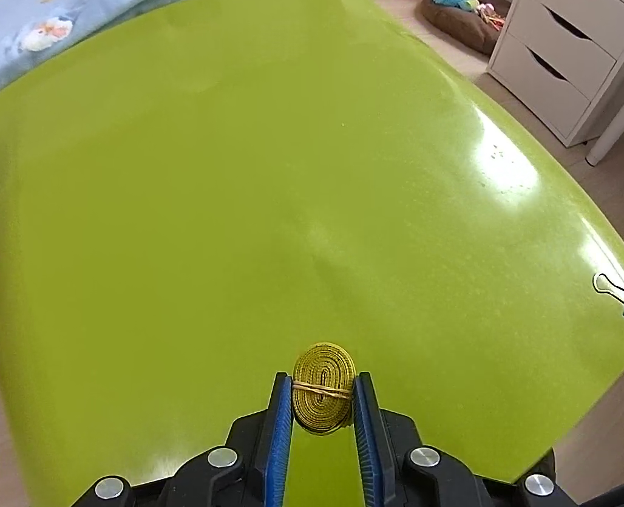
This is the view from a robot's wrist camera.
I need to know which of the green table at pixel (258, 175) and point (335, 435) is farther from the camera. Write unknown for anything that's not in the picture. the green table at pixel (258, 175)
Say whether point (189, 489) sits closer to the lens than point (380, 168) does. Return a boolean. true
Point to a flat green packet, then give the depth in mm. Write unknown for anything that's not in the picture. unknown
